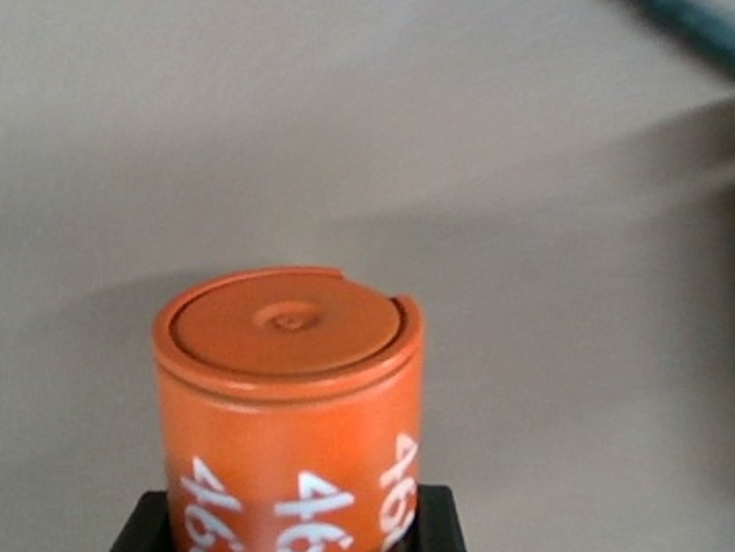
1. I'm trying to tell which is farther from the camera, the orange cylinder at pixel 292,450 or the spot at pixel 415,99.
The spot at pixel 415,99
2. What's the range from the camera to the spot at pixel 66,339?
Approximately 7.6in
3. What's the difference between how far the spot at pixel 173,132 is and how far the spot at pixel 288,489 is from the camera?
Approximately 2.2in
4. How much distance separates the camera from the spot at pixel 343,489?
Approximately 5.0in
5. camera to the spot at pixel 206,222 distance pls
Approximately 7.5in
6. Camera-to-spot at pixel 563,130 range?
Approximately 7.7in
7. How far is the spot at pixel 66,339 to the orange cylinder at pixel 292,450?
Approximately 3.7in
